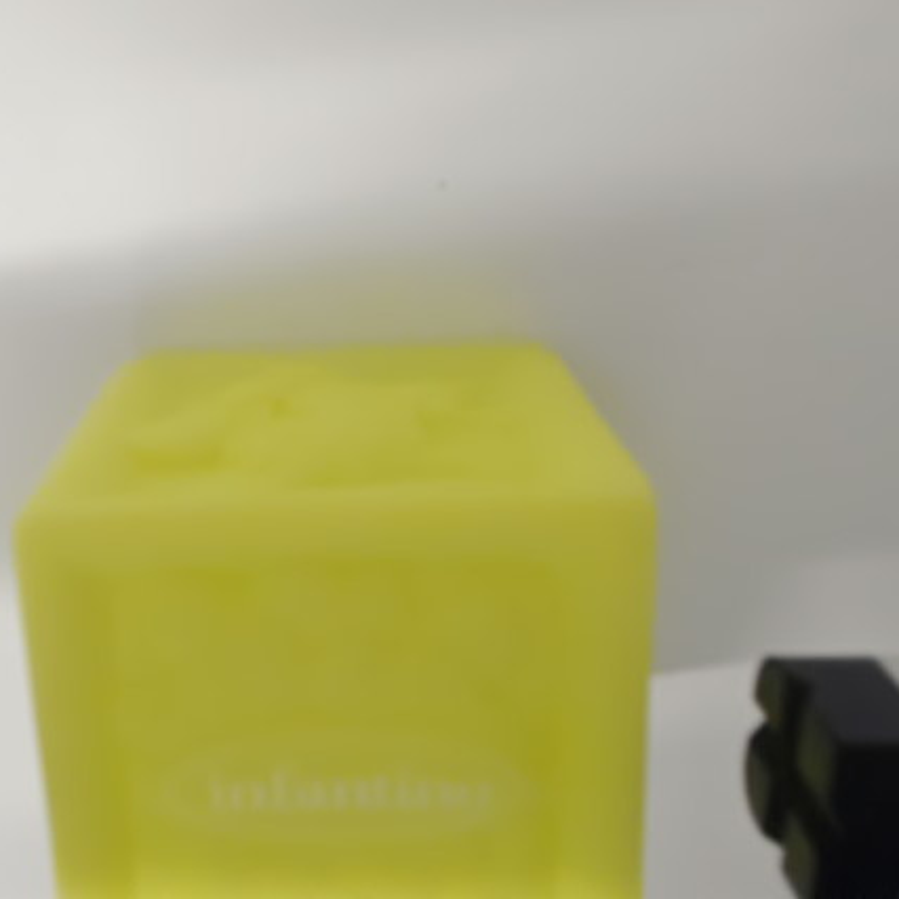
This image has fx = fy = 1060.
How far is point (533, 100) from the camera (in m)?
0.128
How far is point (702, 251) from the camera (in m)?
0.133
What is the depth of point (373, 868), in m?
0.098
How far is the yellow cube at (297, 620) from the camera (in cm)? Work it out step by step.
Real size: about 5.5 cm
Endpoints: (24, 620), (653, 620)
Size in the image = 653 - 24 = 629 px
Distance from the camera = focal length * real size / size in the image = 1060 * 5.5 / 629 = 9.3 cm
